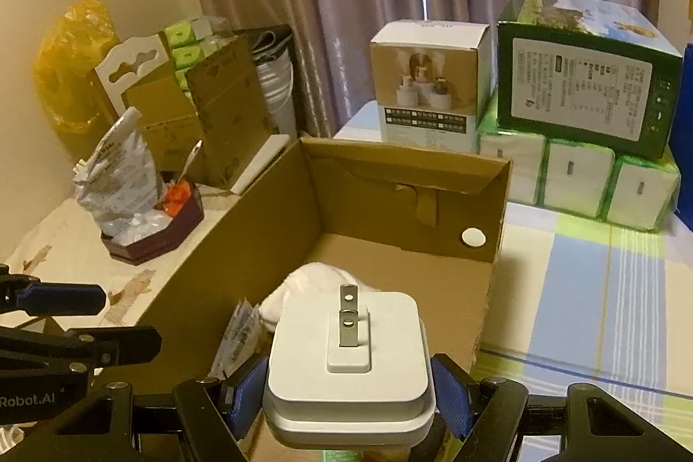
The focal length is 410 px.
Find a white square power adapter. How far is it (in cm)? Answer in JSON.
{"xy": [348, 381], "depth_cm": 11.8}
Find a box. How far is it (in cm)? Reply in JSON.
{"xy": [432, 68], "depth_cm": 43.2}
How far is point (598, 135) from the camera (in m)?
0.365
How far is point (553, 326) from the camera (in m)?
0.349
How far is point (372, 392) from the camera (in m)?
0.115
